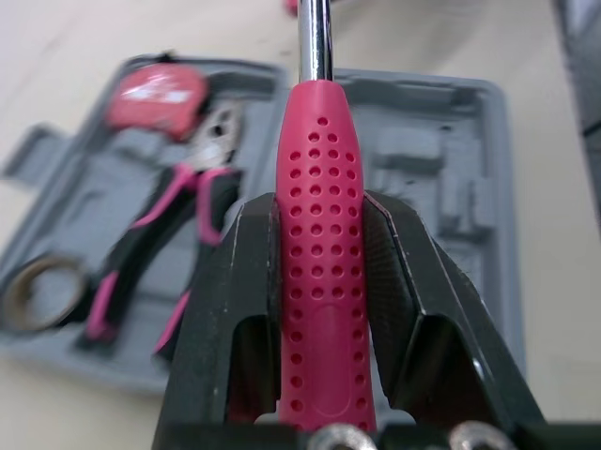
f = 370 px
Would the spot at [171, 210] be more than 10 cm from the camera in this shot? yes
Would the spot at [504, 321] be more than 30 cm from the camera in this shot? no
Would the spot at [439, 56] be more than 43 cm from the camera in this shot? no
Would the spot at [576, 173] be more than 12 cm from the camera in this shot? yes
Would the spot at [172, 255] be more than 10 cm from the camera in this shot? yes
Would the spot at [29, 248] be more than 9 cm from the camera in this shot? yes
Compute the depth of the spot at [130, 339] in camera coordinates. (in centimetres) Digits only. 16.8
